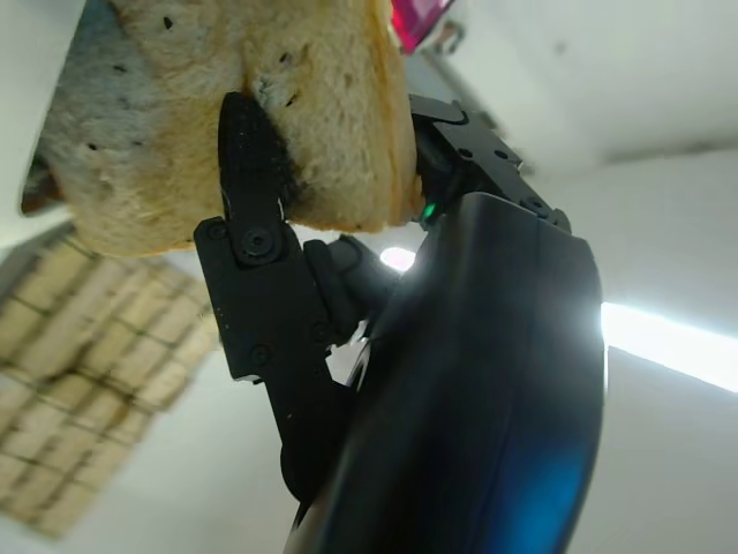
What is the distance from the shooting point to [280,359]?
72 millimetres

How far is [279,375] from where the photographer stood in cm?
7.1

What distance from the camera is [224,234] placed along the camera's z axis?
78mm

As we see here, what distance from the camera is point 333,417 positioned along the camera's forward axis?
0.229 feet

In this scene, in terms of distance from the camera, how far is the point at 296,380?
71mm

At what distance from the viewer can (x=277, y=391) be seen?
70 millimetres

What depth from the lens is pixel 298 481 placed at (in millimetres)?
67

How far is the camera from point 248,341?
0.237 feet

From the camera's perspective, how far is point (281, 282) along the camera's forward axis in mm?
76
